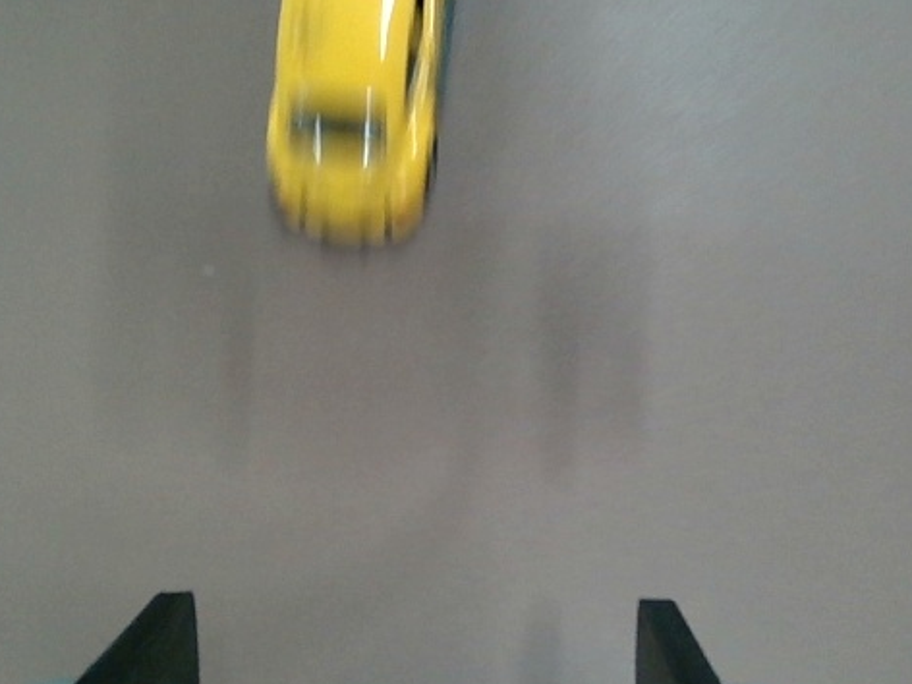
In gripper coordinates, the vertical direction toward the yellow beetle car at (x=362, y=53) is up.
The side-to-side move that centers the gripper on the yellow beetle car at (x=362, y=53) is 16 mm left.
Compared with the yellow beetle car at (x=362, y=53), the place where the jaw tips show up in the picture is lower.
